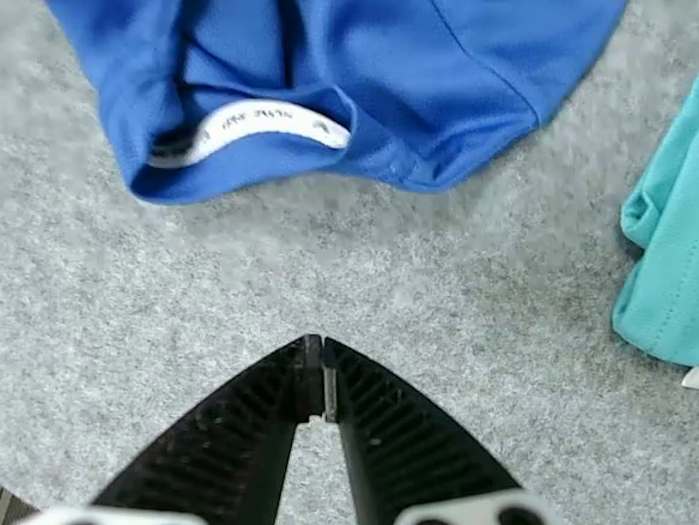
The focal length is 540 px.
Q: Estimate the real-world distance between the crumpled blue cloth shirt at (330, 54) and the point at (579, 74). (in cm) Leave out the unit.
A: 7.7
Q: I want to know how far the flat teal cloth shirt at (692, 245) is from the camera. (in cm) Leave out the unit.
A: 16.0
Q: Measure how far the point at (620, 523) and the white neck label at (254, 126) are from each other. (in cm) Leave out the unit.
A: 18.6
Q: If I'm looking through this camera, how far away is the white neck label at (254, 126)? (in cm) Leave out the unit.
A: 16.3
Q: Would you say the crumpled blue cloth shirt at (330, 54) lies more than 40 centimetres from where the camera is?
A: nope
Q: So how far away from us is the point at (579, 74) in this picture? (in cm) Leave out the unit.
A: 16.9
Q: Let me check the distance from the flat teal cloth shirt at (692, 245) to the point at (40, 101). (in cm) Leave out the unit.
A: 23.3
